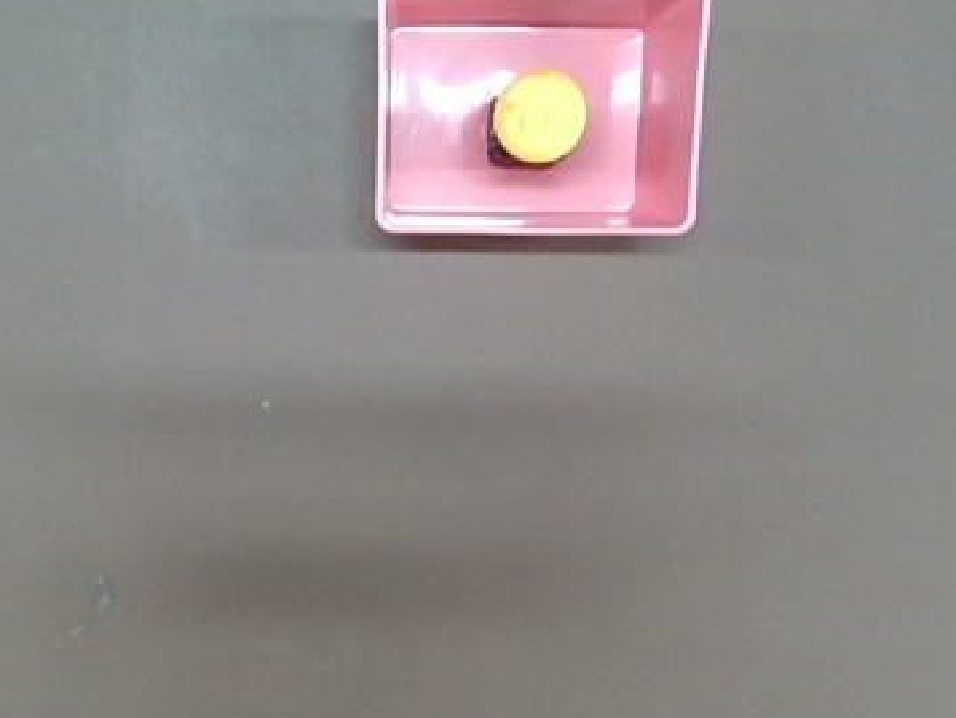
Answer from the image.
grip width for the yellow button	1.6 inches
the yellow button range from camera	17.5 inches
